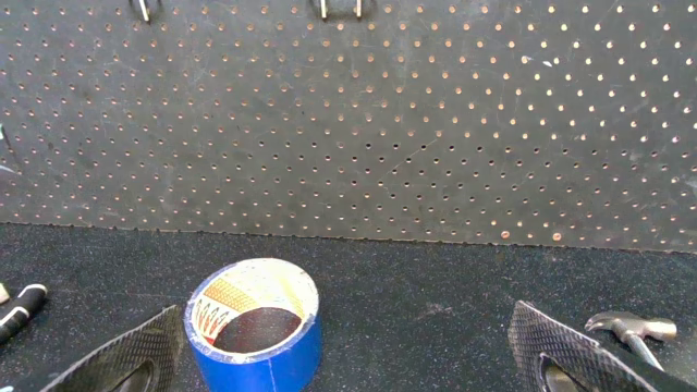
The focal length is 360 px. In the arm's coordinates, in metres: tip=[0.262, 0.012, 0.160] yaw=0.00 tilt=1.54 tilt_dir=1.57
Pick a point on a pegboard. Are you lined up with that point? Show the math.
Pegboard: pixel (359, 131)
Where the gripper would land if it went straight down: below the image
Offset right in the image ≈ 0.007 m
Offset up in the image ≈ 0.243 m
Image right, in the arm's axes = (cos(yaw), sin(yaw)) = (cos(0.00), sin(0.00)) = (1.000, 0.000)
Image up, in the arm's axes = (-sin(yaw), cos(yaw)) = (0.000, 1.000)
Move = offset right × image right + offset up × image up = 0.007 × (1.000, 0.000) + 0.243 × (0.000, 1.000) = (0.007, 0.243) m
New position = tip + move = (0.262, 0.012) + (0.007, 0.243) = (0.269, 0.255) m
Distance to move = √(0.007² + 0.243²) = 0.243 m
Lined up (within 0.02 m)? 0.243 ≥ 0.02, so no
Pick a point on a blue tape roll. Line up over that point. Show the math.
Blue tape roll: pixel (257, 321)
Where the gripper would land if it went straight down: below the image
Offset right in the image ≈ -0.075 m
Offset up in the image ≈ 0.129 m
Image right, in the arm's axes = (cos(yaw), sin(yaw)) = (cos(0.00), sin(0.00)) = (1.000, 0.000)
Image up, in the arm's axes = (-sin(yaw), cos(yaw)) = (0.000, 1.000)
Move = offset right × image right + offset up × image up = -0.075 × (1.000, 0.000) + 0.129 × (0.000, 1.000) = (-0.075, 0.129) m
New position = tip + move = (0.262, 0.012) + (-0.075, 0.129) = (0.187, 0.141) m
Distance to move = √((-0.075)² + 0.129²) = 0.149 m
Already lined up (within 0.02 m)? 0.149 ≥ 0.02, so no
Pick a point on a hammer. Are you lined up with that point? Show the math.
Hammer: pixel (632, 326)
Where the gripper would land if it went straight down: below the image
Offset right in the image ≈ 0.211 m
Offset up in the image ≈ 0.115 m
Image right, in the arm's axes = (cos(yaw), sin(yaw)) = (cos(0.00), sin(0.00)) = (1.000, 0.000)
Image up, in the arm's axes = (-sin(yaw), cos(yaw)) = (0.000, 1.000)
Move = offset right × image right + offset up × image up = 0.211 × (1.000, 0.000) + 0.115 × (0.000, 1.000) = (0.211, 0.115) m
New position = tip + move = (0.262, 0.012) + (0.211, 0.115) = (0.473, 0.127) m
Distance to move = √(0.211² + 0.115²) = 0.240 m
Lined up (within 0.02 m)? 0.240 ≥ 0.02, so no
